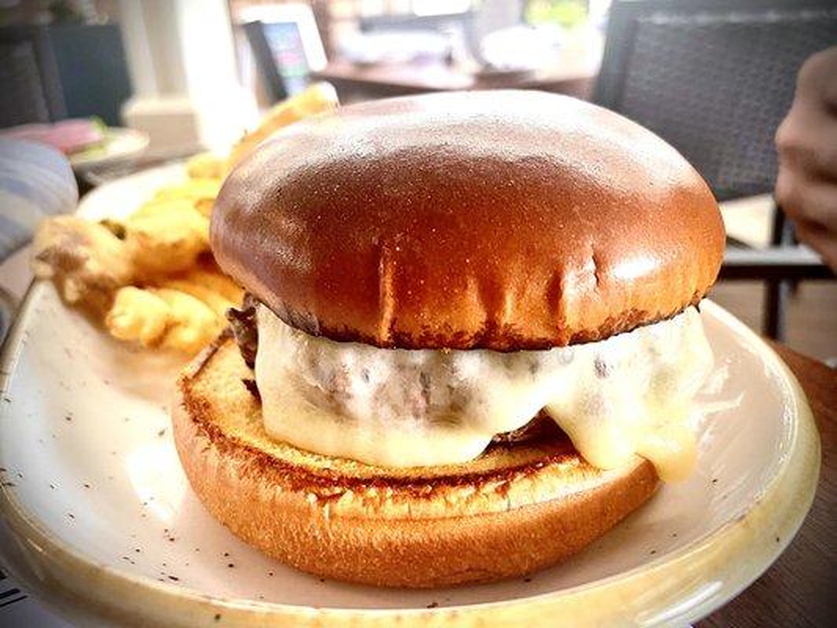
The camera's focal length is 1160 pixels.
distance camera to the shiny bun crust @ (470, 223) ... 24.1 cm.
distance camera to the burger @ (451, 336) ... 24.4 cm.
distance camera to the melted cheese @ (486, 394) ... 25.7 cm.
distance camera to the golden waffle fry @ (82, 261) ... 35.8 cm.
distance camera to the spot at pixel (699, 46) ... 53.6 cm.
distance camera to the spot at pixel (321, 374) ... 26.4 cm.
